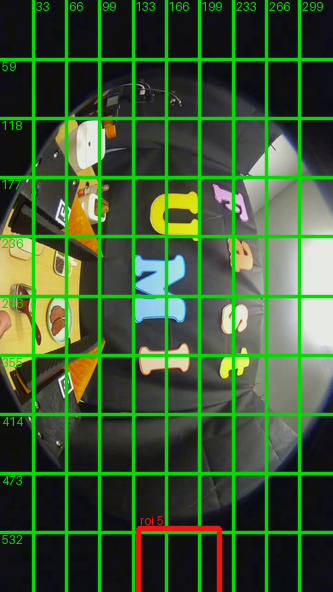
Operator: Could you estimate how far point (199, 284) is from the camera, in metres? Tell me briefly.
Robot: The depth is 0.837 m.
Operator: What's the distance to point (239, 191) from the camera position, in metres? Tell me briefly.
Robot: That's 0.864 m.
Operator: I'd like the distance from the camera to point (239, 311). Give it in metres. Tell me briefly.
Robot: 0.874 m from the camera.
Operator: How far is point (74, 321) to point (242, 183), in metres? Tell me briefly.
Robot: Estimated: 1.804 m.
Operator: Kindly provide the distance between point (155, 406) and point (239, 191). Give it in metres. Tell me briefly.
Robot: I get 1.729 m.
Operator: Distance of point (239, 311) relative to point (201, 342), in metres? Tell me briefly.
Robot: Around 0.369 m.
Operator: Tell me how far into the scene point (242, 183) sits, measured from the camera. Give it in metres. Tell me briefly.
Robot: Point (242, 183) sits about 0.882 m away.
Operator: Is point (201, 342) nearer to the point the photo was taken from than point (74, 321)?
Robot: No
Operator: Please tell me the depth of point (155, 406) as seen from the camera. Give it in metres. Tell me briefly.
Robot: I'd estimate 0.696 m.
